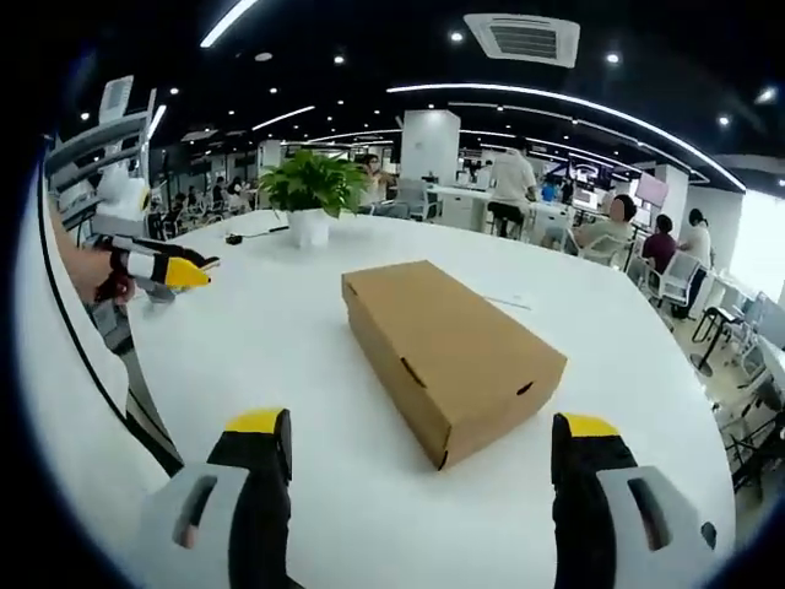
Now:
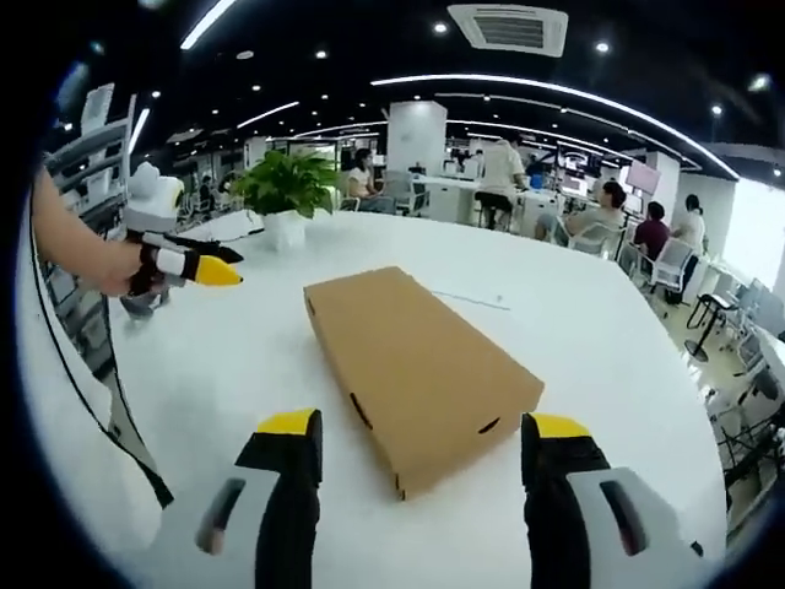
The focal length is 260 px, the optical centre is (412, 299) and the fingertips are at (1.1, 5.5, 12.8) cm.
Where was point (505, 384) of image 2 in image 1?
[534, 356]
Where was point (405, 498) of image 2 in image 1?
[442, 466]
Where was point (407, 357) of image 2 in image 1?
[448, 331]
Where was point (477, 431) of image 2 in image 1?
[515, 392]
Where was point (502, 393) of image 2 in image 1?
[532, 362]
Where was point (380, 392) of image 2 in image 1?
[428, 357]
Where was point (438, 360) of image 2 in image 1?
[475, 334]
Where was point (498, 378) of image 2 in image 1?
[528, 351]
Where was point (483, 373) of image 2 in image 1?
[515, 347]
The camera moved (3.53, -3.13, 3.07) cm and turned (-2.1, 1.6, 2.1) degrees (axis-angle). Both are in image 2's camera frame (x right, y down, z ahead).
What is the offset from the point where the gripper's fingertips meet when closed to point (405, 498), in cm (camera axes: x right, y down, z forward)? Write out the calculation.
Match in image 1: (442, 466)
Lens distortion: too large to triangulate
Depth by eye ≈ 18.2 cm
Right of the camera ≈ -0.7 cm
Down from the camera ≈ 17.9 cm
From the fingertips = (right, down, depth) - fingertips = (-0.7, 17.9, 18.2) - (1.1, 5.5, 12.8) = (-1.8, 12.4, 5.4) cm
Between the fingers? no
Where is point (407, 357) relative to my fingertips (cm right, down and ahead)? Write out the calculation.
Match in image 1: (448, 331)
Lens distortion: small
With the camera's turn undone = (448, 331) rotated by (2.1, -1.6, -2.1) degrees = (441, 320)
Disparity in y = 320 - 357 = -37 px
Pixels from centre = 320 - 299 = 21 px
Depth = (focal length * move down - pixels from centre * move ahead) / disparity = (260 * (-3.13) - 21 * 3.07) / (-37) = (-813.8 - 64.47) / (-37) = -878.27 / (-37) = 23.7 cm
Right of the camera = (x - centre x) * depth / focal length = (407 - 412) * 23.7 / 260 = -0.5 cm
Down from the camera = (y - centre y) * depth / focal length = (357 - 299) * 23.7 / 260 = 5.3 cm
From the fingertips = (right, down, depth) - fingertips = (-0.5, 5.3, 23.7) - (1.1, 5.5, 12.8) = (-1.6, -0.2, 10.9) cm
Between the fingers? no
